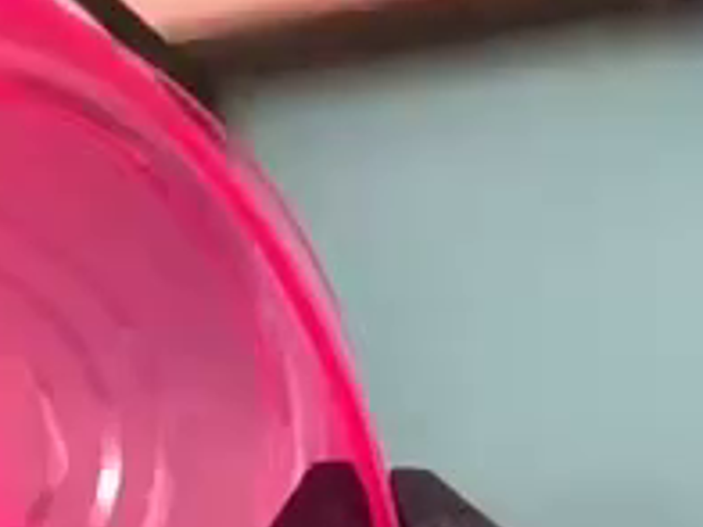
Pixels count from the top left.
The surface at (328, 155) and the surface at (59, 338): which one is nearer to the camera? the surface at (59, 338)
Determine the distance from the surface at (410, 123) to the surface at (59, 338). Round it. ~22cm
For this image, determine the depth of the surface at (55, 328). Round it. ~13cm
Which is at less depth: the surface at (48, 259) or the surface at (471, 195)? the surface at (48, 259)
